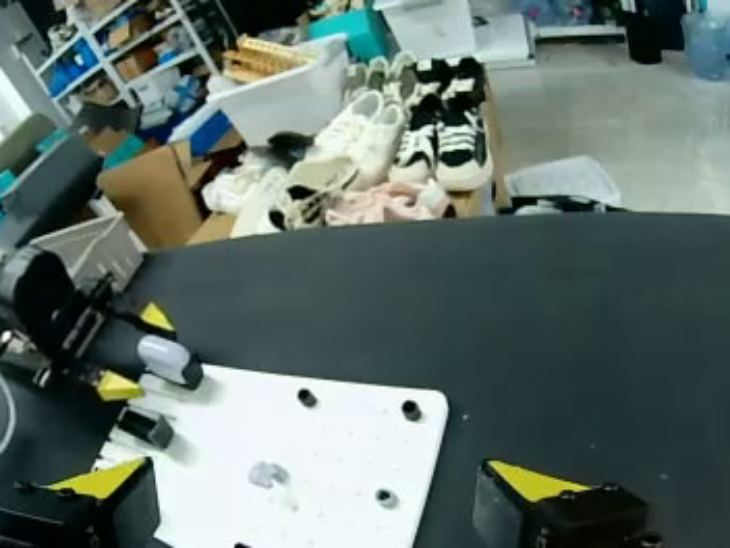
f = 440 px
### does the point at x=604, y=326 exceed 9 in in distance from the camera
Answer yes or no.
Yes.

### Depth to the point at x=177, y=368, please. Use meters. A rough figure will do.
0.32 m.

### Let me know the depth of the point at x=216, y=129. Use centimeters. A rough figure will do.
215 cm.

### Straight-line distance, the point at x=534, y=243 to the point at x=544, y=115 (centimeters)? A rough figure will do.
192 cm.

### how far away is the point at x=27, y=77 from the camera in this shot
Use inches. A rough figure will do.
137 in.

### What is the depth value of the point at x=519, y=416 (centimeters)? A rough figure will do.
26 cm.

